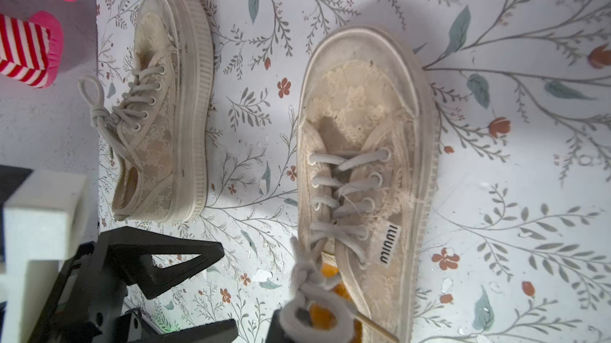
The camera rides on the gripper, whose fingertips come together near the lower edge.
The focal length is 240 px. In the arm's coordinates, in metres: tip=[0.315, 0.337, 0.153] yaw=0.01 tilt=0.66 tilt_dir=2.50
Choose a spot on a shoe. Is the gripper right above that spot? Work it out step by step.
Shoe: pixel (367, 136)
Spot straight below the gripper: (345, 270)
Gap right in the picture ≈ 0.005 m
Gap up in the picture ≈ 0.077 m
Picture right, in the arm's axes = (cos(yaw), sin(yaw)) = (cos(0.01), sin(0.01)) = (1.000, 0.010)
Picture up, in the arm's axes = (-sin(yaw), cos(yaw)) = (-0.010, 1.000)
Move = gap right * picture right + gap up * picture up = 0.005 * (1.000, 0.010) + 0.077 * (-0.010, 1.000) = (0.004, 0.077) m
Goal = tip + move = (0.315, 0.337) + (0.004, 0.077) = (0.319, 0.414) m
Length of the move = sqrt(0.004^2 + 0.077^2) = 0.077 m
Lined up (within 0.02 m)? 0.077 >= 0.02, so no
